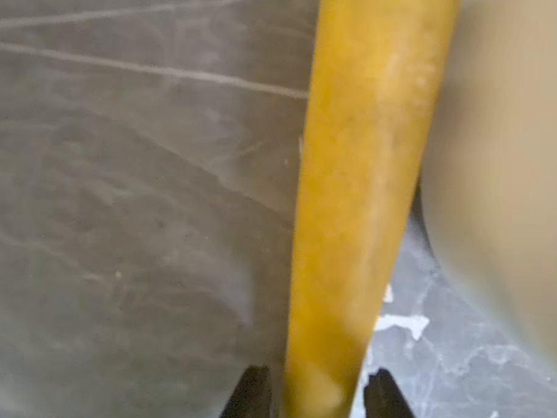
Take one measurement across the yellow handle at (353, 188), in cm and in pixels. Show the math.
Real size: about 2.2 cm
Edge pixels: (299, 181), (412, 196)
Apparent size = sqrt((412 - 299)^2 + (196 - 181)^2) = 114 px
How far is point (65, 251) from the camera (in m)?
0.087
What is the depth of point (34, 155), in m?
0.084
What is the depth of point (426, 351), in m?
0.119
